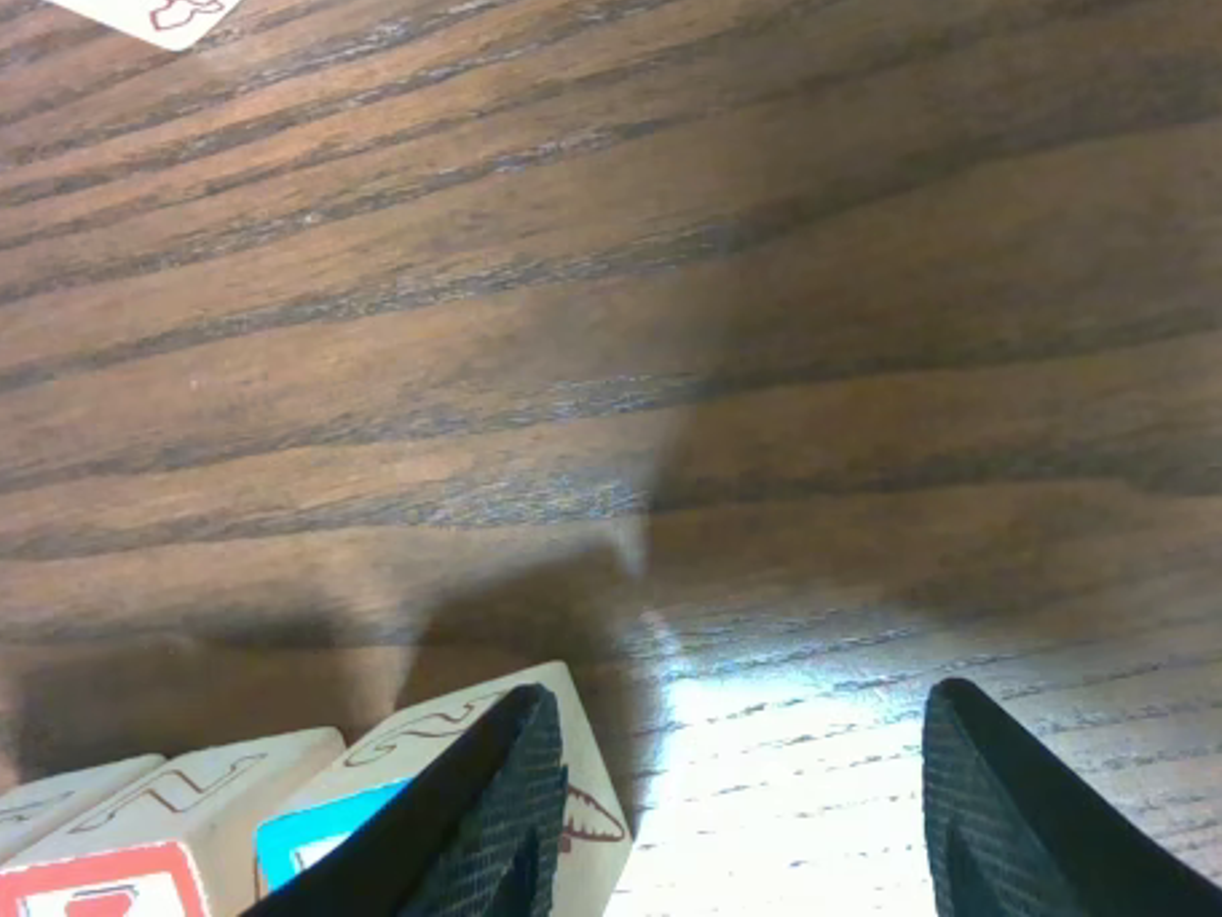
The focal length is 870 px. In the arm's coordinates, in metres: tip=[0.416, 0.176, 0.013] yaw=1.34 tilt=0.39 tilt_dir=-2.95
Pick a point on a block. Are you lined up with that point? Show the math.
Block: at (146, 859)
Spot straight below the gripper: (760, 674)
Gap right in the picture ≈ -0.068 m
Gap up in the picture ≈ -0.017 m
Picture right, in the arm's axes = (cos(yaw), sin(yaw)) = (cos(1.34), sin(1.34)) = (0.229, 0.973)
Picture up, in the arm's axes = (-sin(yaw), cos(yaw)) = (-0.973, 0.229)
Move = gap right × picture right + gap up × picture up = -0.068 × (0.229, 0.973) + (-0.017) × (-0.973, 0.229) = (0.001, -0.070) m
New position = tip + move = (0.416, 0.176) + (0.001, -0.070) = (0.417, 0.106) m
Distance to move = √(0.001² + (-0.070)²) = 0.070 m
Lined up (within 0.02 m)? 0.070 ≥ 0.02, so no
